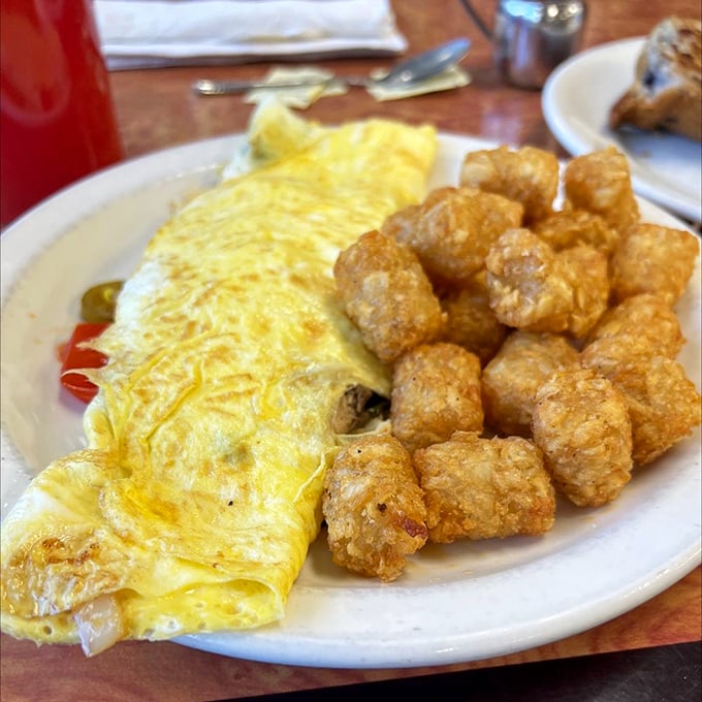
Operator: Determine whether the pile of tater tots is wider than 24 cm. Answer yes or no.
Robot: no
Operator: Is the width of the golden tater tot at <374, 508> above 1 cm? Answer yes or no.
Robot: yes
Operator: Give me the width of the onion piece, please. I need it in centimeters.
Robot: about 1.2 cm
